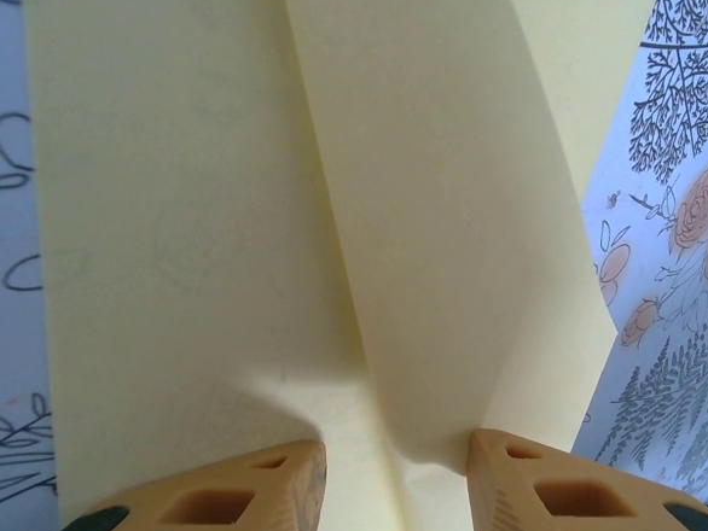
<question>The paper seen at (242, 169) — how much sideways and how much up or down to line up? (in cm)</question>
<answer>2.0 centimeters left, then 5.8 centimeters up</answer>
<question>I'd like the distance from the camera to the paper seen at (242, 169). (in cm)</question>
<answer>6.2 centimeters</answer>
